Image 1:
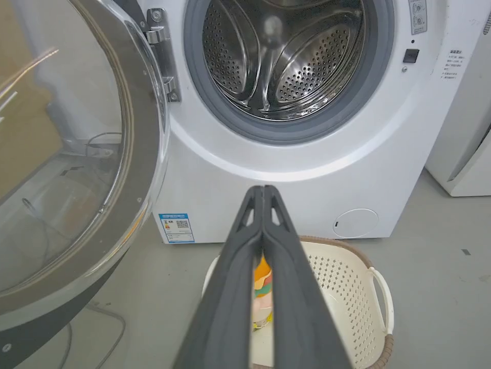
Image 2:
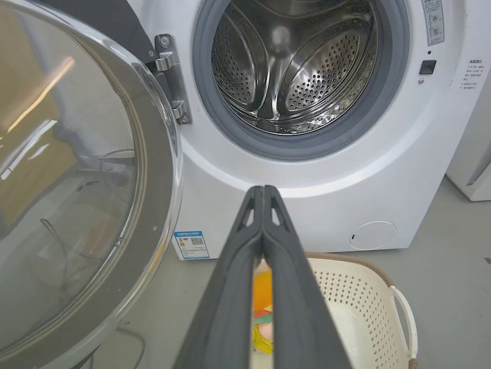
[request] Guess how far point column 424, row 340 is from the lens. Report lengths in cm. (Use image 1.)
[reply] around 47.6 cm
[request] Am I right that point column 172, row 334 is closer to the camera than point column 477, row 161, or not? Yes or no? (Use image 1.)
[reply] yes
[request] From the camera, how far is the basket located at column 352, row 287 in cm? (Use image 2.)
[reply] around 50.9 cm
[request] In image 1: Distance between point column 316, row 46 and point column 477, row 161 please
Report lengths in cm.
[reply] around 59.4 cm
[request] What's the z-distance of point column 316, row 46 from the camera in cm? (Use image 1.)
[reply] around 62.9 cm
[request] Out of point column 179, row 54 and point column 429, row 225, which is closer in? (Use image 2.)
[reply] point column 179, row 54
